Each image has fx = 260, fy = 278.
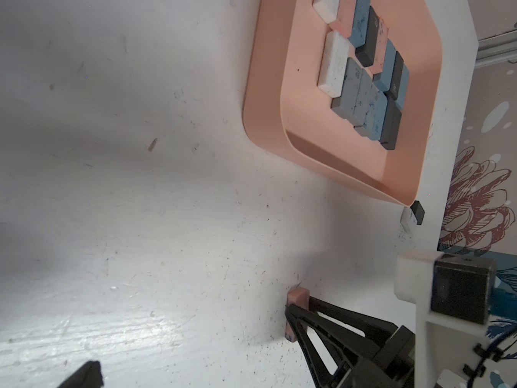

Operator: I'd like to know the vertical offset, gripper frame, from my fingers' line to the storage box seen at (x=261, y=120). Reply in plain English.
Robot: The gripper-frame vertical offset from the gripper line to the storage box seen at (x=261, y=120) comes out to 6.9 centimeters up.
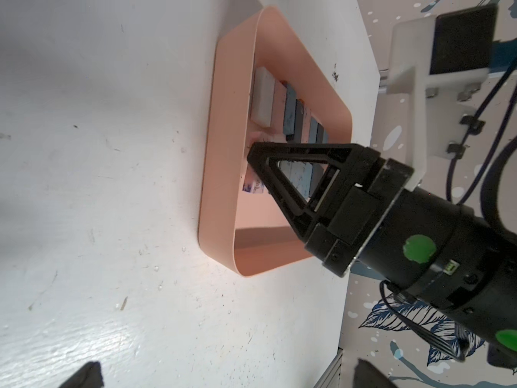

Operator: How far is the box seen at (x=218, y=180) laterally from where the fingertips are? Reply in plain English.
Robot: The TCP must translate sideways to align with the box seen at (x=218, y=180), by 0.6 centimeters to the left.
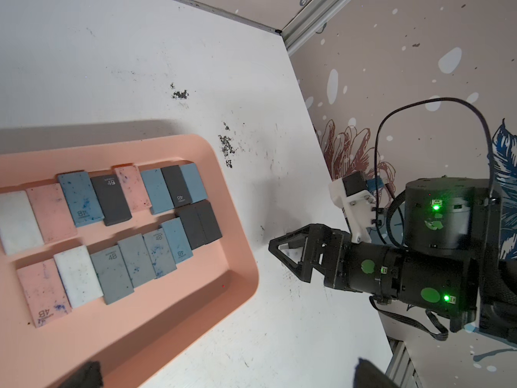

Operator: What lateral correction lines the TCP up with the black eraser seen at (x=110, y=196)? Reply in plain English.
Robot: I need to move sideways to line up with the black eraser seen at (x=110, y=196), and the move is 11.0 centimeters to the left.
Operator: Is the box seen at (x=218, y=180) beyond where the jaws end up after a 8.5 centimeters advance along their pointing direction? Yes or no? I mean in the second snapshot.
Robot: yes
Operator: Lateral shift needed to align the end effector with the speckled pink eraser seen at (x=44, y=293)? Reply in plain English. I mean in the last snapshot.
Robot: In the left-right direction, the speckled pink eraser seen at (x=44, y=293) is displaced from the claw by 14.2 centimeters to the left.
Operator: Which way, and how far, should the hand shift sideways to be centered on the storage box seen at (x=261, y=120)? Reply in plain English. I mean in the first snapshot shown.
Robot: For the fingers to line up with the storage box seen at (x=261, y=120), the hand should shift 2.3 centimeters to the right.
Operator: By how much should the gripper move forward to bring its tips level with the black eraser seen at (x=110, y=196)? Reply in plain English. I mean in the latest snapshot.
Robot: The approach-axis offset between the TCP and the black eraser seen at (x=110, y=196) is 17.2 centimeters.
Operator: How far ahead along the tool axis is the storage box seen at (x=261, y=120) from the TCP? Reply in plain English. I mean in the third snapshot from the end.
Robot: Measured along the approach axis, the fingertips are short of the storage box seen at (x=261, y=120) by 11.9 centimeters.
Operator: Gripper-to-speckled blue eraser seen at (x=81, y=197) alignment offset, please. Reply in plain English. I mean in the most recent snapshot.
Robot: Aligning the claw with the speckled blue eraser seen at (x=81, y=197) in the gripper's own frame takes 12.9 centimeters to the left and 0.4 centimeters up.
